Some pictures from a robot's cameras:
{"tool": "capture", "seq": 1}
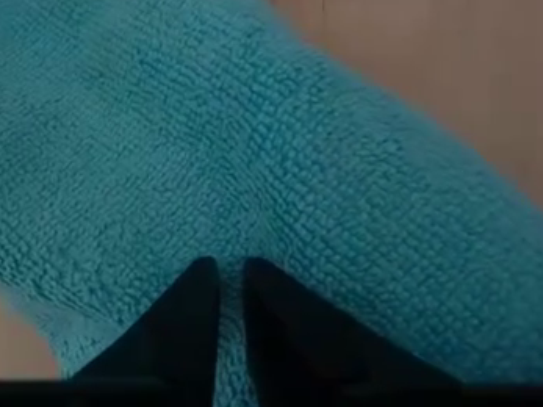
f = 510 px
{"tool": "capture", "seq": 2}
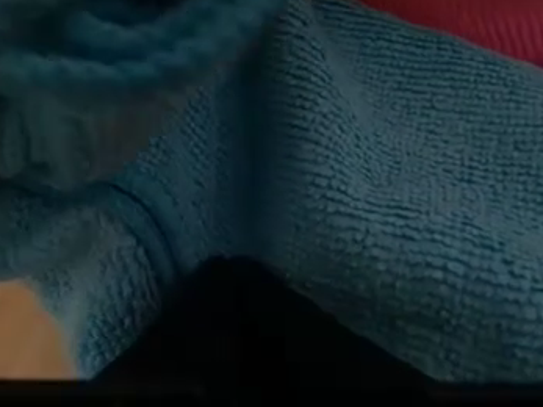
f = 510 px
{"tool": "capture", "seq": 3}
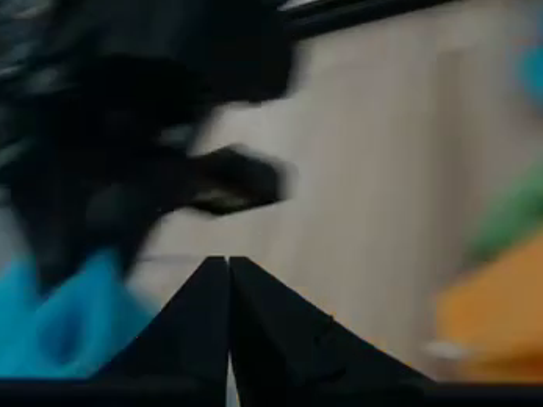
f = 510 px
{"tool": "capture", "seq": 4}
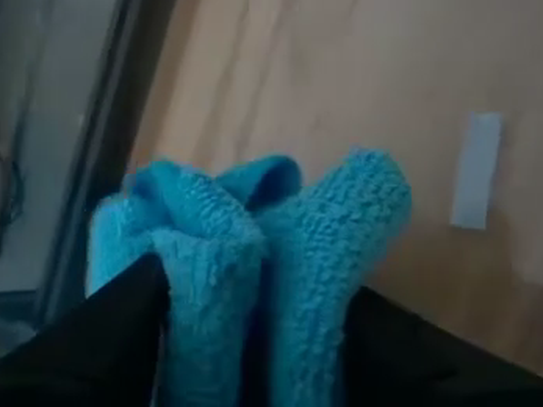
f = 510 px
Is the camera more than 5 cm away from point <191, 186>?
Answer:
Yep
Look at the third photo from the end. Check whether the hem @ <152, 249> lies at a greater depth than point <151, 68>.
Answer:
Yep
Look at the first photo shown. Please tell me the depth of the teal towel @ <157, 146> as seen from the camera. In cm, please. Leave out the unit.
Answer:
11.8
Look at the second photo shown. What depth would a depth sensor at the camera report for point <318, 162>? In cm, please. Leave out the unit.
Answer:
11.4
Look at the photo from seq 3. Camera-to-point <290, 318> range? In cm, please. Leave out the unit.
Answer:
7.7
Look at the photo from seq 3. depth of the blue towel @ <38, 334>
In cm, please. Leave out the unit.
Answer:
15.8
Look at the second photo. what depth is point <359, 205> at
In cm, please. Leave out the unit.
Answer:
11.1
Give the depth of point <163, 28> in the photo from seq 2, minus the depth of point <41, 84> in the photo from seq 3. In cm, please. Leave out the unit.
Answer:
-8.9
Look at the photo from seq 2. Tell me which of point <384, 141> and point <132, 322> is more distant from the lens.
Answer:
point <384, 141>
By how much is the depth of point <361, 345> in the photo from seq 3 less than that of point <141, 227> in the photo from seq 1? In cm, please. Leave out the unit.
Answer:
4.2
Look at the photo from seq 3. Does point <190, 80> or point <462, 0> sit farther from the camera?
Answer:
point <462, 0>
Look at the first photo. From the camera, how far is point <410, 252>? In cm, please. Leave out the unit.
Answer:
10.3
